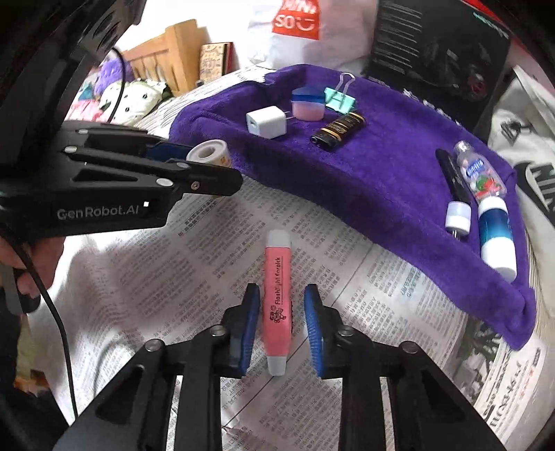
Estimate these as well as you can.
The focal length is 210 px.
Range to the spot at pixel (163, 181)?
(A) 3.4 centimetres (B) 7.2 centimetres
B
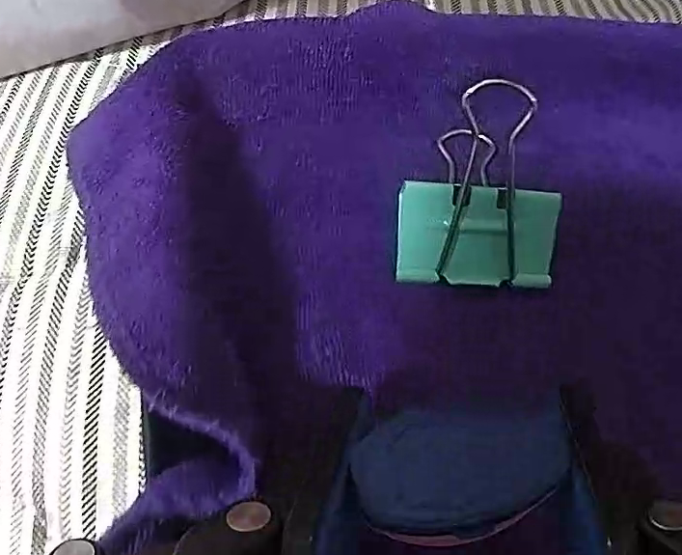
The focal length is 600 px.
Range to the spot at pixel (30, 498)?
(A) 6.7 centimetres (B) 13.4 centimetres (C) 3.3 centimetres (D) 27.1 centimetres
B
